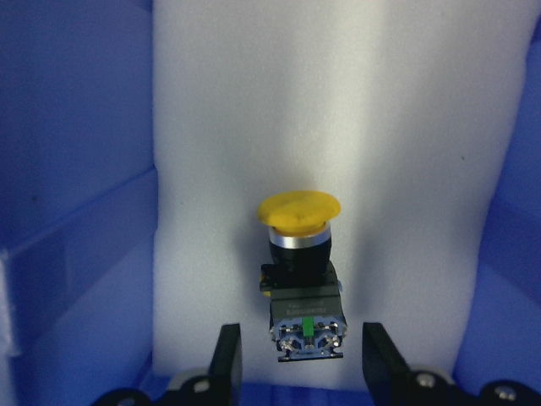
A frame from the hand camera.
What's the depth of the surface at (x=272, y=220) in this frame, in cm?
17.6cm
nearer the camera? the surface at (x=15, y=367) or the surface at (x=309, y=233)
the surface at (x=15, y=367)
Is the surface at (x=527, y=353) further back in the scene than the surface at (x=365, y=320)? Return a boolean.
false
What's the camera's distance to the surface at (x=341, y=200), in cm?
20.3cm
